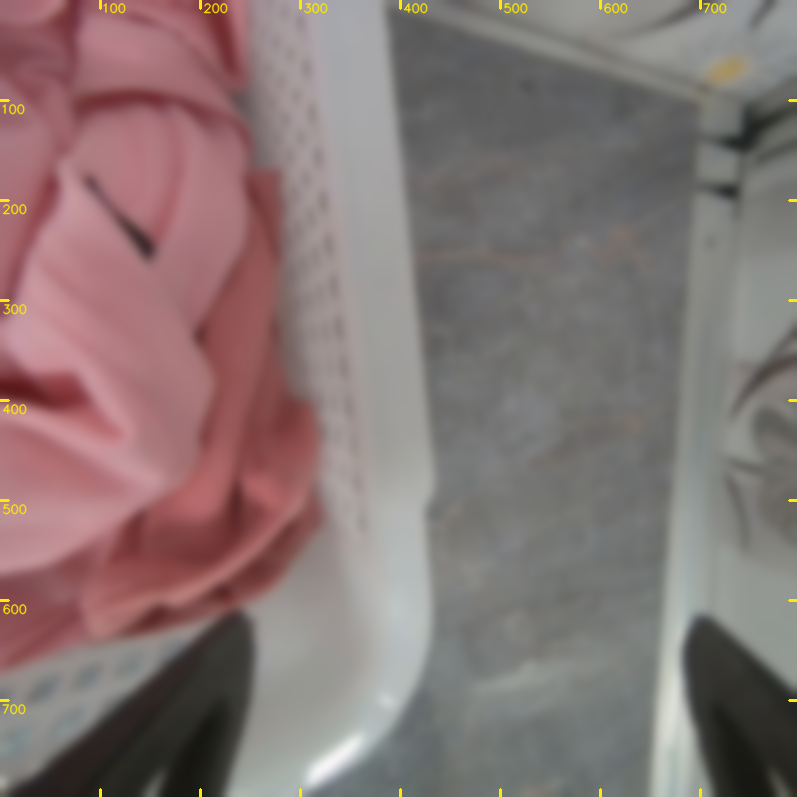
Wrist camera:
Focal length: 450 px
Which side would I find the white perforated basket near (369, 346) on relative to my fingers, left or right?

left

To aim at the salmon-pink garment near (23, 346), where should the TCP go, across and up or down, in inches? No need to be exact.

3 left; 2 up

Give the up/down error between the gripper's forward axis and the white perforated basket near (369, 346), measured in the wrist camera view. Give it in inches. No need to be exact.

2 up

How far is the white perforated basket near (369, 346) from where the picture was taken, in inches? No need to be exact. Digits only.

4

